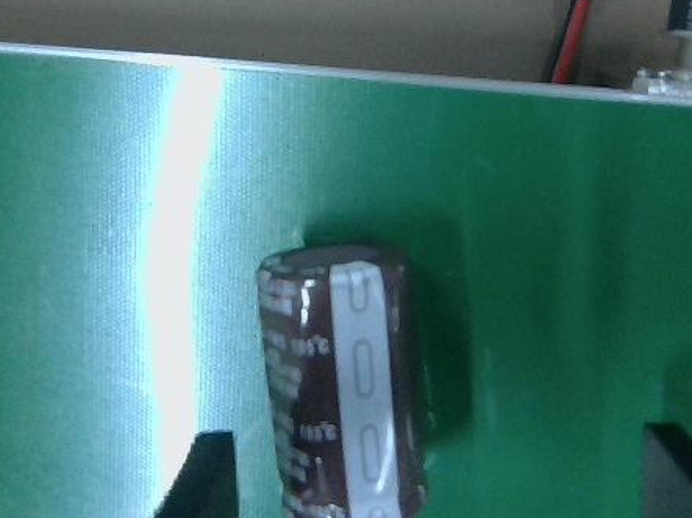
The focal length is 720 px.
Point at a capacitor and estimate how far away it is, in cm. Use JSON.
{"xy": [333, 306], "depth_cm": 14.2}
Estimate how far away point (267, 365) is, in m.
0.153
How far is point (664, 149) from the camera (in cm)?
14.6
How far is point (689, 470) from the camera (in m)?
0.124
